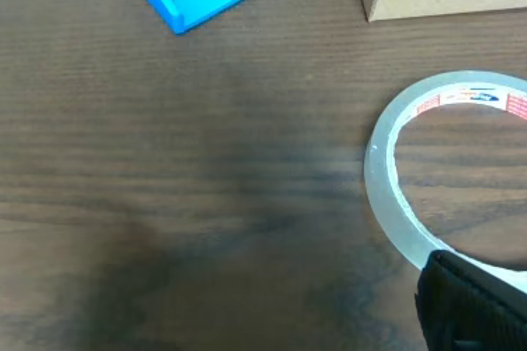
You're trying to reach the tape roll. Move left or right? Right, no doubt.
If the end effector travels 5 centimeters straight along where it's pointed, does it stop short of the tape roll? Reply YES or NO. YES
